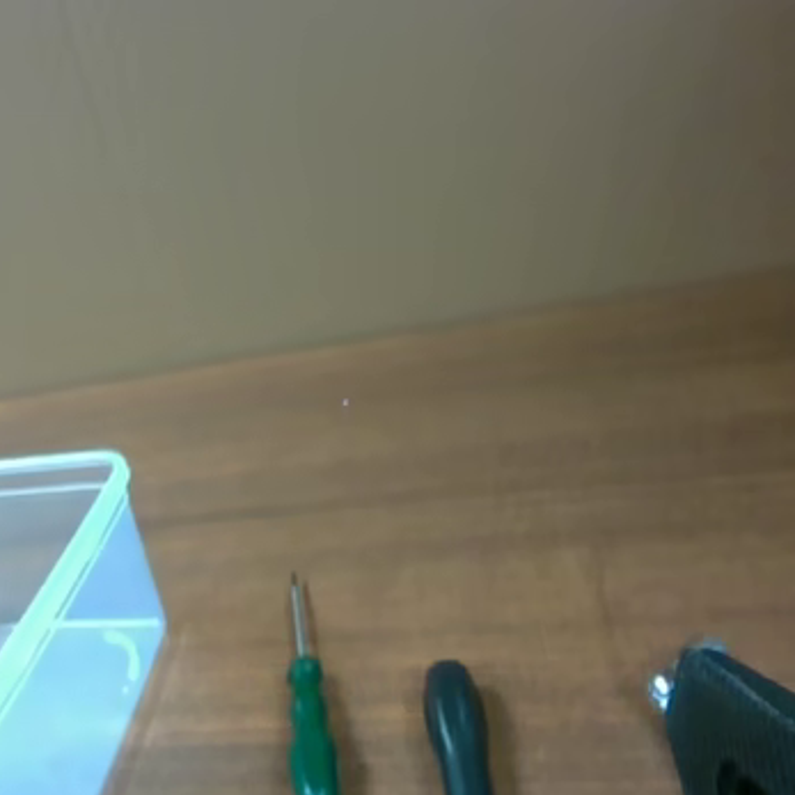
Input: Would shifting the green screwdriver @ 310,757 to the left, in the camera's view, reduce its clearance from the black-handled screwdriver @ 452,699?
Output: no
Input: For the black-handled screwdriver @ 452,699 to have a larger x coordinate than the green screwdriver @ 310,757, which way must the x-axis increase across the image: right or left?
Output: right
